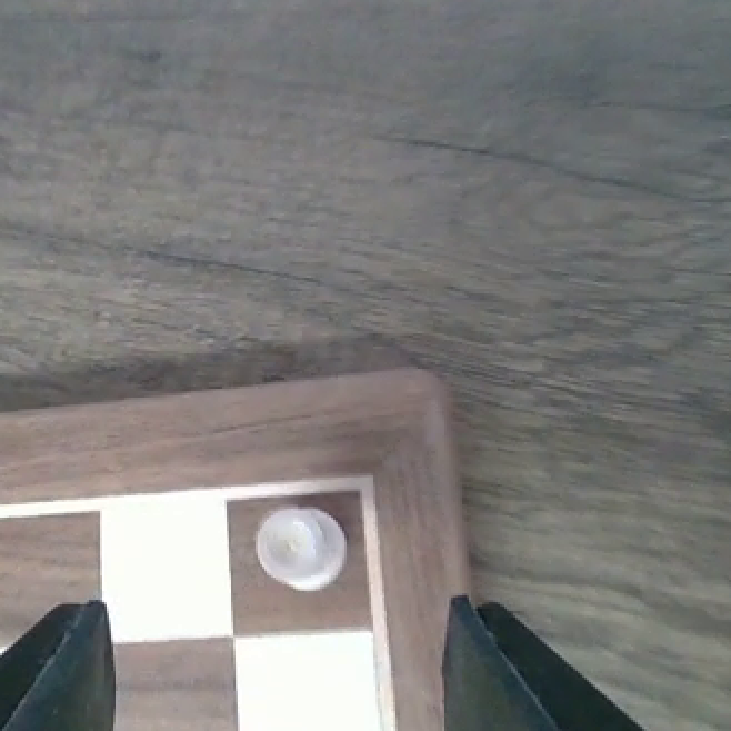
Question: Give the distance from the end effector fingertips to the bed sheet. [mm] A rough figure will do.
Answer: no bed sheet in this image

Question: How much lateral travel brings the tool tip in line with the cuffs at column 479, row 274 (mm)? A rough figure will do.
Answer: not in the image

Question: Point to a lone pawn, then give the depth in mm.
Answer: column 301, row 545, 163 mm

